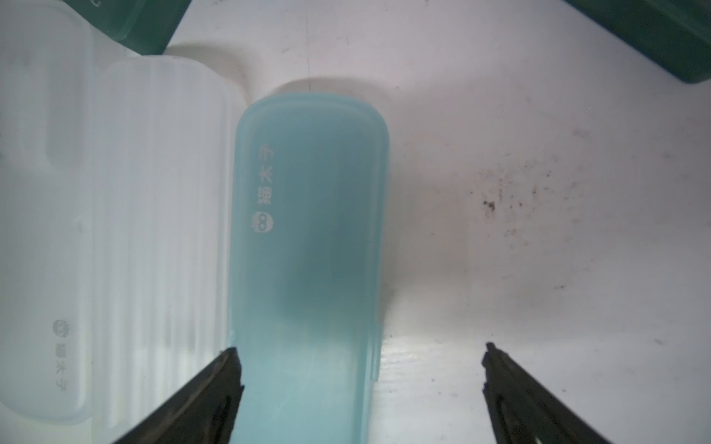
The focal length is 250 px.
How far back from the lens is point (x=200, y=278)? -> 14.0cm.
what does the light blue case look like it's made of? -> it looks like it's made of smooth, slightly translucent plastic.
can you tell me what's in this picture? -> a light blue case and some clear, frosted plastic pieces lie on a smudged white surface, with dark green objects at the top and two dark gripper fingers at the bottom.
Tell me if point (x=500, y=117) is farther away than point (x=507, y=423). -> Yes.
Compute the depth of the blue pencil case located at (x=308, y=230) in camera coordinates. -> 11.3cm.
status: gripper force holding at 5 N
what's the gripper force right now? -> the gripper force is 5 N.
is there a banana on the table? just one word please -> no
